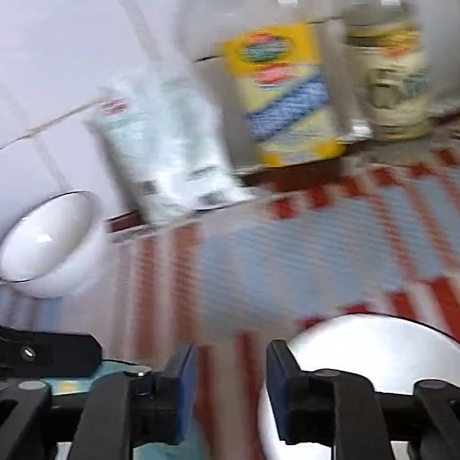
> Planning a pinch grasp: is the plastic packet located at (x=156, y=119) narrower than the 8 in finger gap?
Yep
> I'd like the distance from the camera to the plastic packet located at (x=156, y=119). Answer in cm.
It's about 42.4 cm away.
